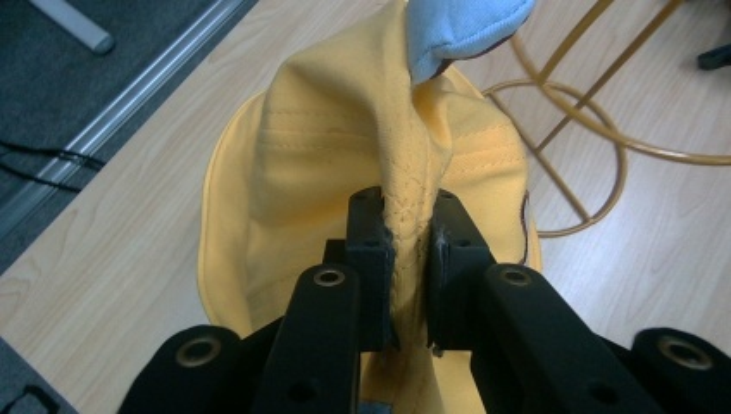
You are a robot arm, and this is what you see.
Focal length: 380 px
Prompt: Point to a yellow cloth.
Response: (406, 233)

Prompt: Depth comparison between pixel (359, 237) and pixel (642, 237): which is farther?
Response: pixel (642, 237)

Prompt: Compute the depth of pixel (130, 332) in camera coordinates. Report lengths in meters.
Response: 0.326

